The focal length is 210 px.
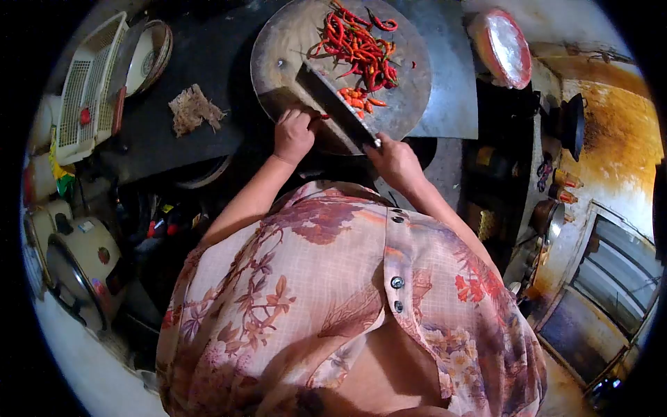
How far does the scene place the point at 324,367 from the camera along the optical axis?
5.03 inches

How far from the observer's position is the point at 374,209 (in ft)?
0.796

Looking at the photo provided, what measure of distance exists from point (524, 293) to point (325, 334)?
1.956 metres

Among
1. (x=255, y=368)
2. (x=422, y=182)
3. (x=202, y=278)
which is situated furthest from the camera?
(x=422, y=182)

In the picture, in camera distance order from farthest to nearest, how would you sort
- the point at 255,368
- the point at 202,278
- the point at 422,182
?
the point at 422,182 > the point at 202,278 > the point at 255,368

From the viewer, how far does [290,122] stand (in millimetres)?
333

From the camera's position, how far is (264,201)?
0.345 metres

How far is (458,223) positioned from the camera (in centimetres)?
32.4

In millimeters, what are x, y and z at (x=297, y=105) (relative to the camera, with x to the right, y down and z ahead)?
(-97, -212, 382)

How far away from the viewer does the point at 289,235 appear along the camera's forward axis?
18.7 cm

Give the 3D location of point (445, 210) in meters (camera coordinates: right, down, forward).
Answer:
(0.165, -0.001, 0.326)

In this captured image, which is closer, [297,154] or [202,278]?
[202,278]

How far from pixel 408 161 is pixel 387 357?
0.280 m

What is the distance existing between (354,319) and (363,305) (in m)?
0.016

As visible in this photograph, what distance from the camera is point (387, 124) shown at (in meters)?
0.442

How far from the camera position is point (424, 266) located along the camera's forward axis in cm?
18.3

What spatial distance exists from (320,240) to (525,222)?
141.1cm

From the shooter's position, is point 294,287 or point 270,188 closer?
point 294,287

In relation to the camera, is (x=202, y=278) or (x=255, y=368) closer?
(x=255, y=368)

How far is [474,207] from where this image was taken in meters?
1.451

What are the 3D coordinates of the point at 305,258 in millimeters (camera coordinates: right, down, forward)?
(-34, 39, 174)

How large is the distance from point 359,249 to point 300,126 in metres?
0.248

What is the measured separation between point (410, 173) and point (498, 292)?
0.726ft
